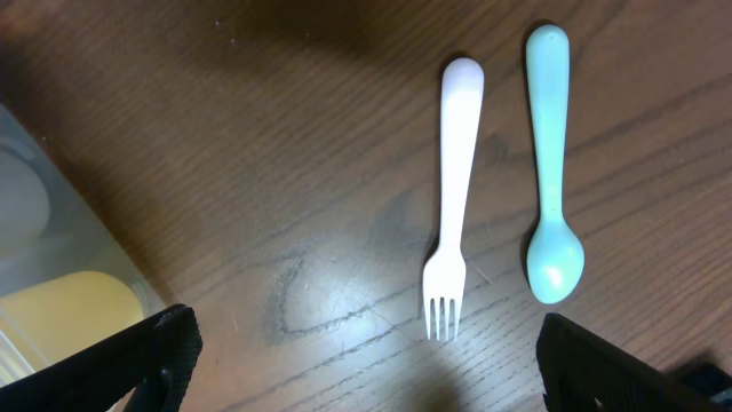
| the spoon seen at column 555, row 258 lateral side relative to the gripper | right |
| fingertip distance (the fork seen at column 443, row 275) (millimetres) | 133 |
| the spoon forward separation from fingertips along the approach axis (millimetres) | 109 |
